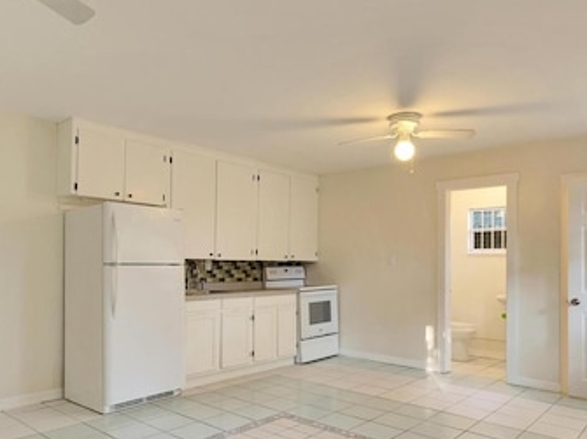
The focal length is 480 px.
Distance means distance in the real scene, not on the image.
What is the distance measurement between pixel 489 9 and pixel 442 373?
12.8 ft

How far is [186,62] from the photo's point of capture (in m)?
2.89

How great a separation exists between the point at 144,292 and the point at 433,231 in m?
3.16

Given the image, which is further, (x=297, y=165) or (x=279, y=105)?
(x=297, y=165)

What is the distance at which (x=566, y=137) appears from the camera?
4628 mm

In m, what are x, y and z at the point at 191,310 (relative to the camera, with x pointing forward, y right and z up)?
(4.51, -0.98, -0.88)

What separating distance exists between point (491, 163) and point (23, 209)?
4.41 metres

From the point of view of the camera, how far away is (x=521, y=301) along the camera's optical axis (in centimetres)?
475

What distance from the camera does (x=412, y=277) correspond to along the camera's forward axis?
5485mm

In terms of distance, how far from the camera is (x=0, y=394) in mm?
3612

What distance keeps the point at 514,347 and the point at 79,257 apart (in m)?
4.13

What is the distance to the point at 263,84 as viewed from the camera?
3.24m

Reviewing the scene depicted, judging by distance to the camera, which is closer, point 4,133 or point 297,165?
point 4,133

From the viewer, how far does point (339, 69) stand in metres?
2.99

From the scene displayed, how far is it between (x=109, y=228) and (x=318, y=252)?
3.22 meters

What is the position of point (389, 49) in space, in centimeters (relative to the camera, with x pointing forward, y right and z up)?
(275, 52, 92)

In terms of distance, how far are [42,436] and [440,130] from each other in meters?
3.89

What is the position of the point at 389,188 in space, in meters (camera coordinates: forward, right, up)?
(5.77, 1.12, 0.35)

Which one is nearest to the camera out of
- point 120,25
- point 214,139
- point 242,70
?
point 120,25

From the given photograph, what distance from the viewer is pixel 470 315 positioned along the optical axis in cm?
640

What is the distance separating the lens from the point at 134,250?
3.86m

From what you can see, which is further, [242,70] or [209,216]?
[209,216]

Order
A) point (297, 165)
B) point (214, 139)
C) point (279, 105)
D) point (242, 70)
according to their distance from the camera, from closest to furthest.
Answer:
point (242, 70), point (279, 105), point (214, 139), point (297, 165)
